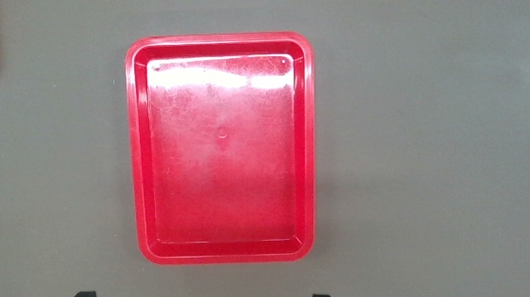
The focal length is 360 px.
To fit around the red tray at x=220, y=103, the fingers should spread 26.2cm.
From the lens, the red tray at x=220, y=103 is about 54.4cm away.
